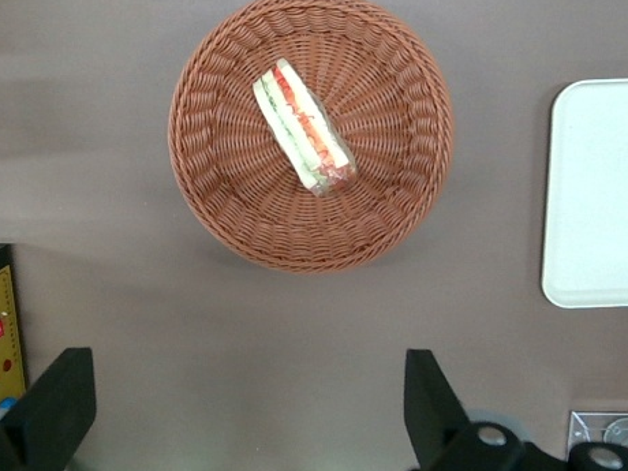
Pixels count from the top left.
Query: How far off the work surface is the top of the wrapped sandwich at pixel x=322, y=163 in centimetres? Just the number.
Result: 13.0
